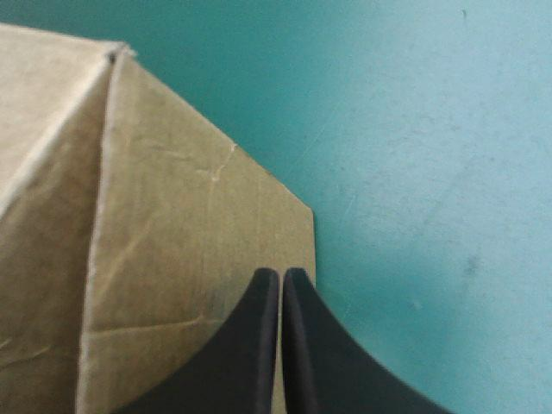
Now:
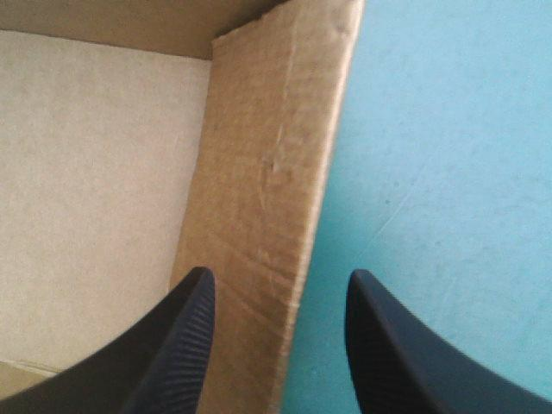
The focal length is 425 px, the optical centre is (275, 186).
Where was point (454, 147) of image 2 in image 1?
[358, 92]
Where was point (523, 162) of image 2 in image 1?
[412, 103]
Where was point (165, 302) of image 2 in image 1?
on the gripper
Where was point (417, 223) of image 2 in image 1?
[326, 153]
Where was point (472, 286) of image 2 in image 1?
[366, 204]
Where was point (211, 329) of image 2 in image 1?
on the gripper
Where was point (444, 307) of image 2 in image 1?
[343, 220]
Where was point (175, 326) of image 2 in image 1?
on the gripper
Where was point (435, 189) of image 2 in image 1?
[341, 125]
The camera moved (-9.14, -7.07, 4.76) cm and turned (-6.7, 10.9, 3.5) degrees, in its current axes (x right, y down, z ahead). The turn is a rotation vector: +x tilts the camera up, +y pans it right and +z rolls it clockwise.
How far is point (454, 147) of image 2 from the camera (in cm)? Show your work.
Match in image 1: (358, 92)
Lens distortion: small
With the camera's turn undone = (358, 92) rotated by (6.7, -10.9, -3.5) degrees = (270, 38)
Disparity in x = 270 - 454 = -184 px
Pixels from centre = 270 - 275 = -5 px
Depth = (focal length * move right - pixels from centre * move ahead) / disparity = (425 * (-9.14) - (-5) * 4.76) / (-184) = (-3884.5 - (-23.8)) / (-184) = -3860.7 / (-184) = 21.0 cm
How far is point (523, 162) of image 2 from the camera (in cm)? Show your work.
Match in image 1: (412, 103)
Lens distortion: small
With the camera's turn undone = (412, 103) rotated by (6.7, -10.9, -3.5) degrees = (323, 49)
Disparity in x = 323 - 523 = -200 px
Pixels from centre = 323 - 275 = 48 px
Depth = (focal length * move right - pixels from centre * move ahead) / disparity = (425 * (-9.14) - 48 * 4.76) / (-200) = (-3884.5 - 228.48) / (-200) = -4112.98 / (-200) = 20.6 cm
